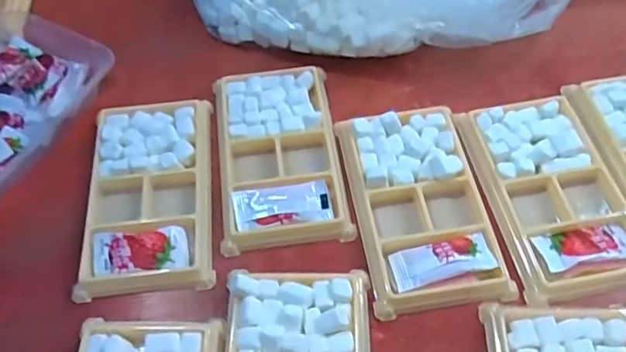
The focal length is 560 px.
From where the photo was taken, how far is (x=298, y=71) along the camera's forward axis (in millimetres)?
397

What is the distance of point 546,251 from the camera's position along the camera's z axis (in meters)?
0.318

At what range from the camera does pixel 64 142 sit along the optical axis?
1.272 ft

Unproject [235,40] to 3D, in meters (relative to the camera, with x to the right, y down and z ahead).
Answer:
(-0.059, -0.103, 0.425)

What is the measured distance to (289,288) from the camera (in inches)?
12.17

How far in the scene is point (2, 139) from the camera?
1.224 ft

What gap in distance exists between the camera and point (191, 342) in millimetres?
295

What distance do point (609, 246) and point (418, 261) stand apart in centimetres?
10.9

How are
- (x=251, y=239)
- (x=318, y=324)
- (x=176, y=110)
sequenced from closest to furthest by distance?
(x=318, y=324)
(x=251, y=239)
(x=176, y=110)

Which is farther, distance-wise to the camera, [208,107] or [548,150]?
[208,107]

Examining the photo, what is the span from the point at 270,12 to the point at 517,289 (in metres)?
0.251

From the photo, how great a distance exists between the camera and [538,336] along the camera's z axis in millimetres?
293

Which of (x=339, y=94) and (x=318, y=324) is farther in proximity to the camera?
(x=339, y=94)

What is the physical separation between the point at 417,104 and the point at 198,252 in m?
0.181

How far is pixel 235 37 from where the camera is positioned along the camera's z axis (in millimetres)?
423

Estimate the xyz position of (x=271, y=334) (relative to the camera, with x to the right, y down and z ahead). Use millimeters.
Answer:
(-22, 83, 294)

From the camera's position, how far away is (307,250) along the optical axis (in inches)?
13.39

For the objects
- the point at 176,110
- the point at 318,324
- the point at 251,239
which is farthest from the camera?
the point at 176,110

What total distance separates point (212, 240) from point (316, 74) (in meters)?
0.140

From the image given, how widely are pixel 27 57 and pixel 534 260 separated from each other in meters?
0.373

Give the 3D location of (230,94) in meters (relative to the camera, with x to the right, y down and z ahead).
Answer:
(-0.057, -0.057, 0.388)

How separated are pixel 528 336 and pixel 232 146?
0.690 ft

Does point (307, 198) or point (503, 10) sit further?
point (503, 10)
